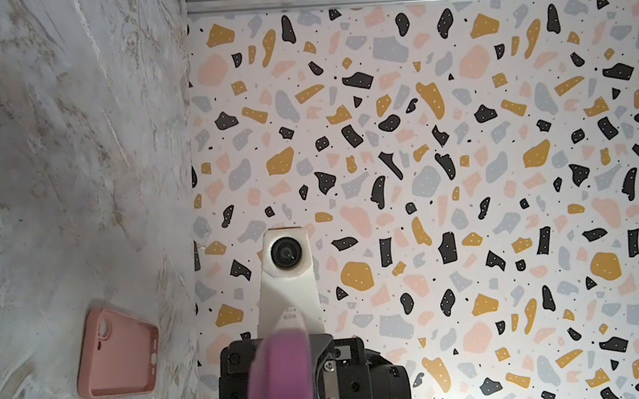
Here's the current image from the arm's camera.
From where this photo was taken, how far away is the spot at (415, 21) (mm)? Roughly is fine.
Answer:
800
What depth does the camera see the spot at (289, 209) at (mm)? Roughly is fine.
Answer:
754
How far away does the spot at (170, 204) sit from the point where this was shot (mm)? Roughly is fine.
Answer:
565
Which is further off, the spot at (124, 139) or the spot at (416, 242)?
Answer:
spot at (416, 242)
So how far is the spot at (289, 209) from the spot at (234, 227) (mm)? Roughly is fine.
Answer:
109
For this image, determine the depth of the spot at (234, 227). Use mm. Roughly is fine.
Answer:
748
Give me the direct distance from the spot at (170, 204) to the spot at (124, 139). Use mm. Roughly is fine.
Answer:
147
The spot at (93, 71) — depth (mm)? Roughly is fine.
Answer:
380
